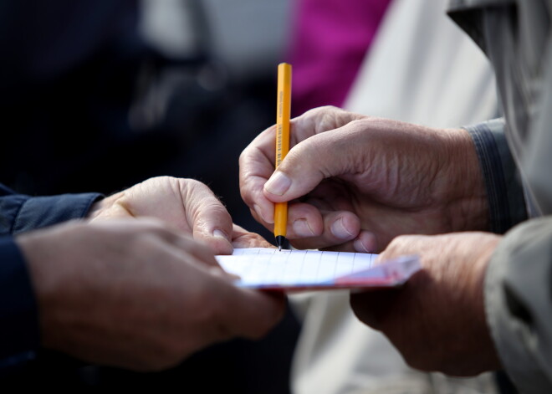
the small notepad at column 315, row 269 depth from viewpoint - 0.571 meters.
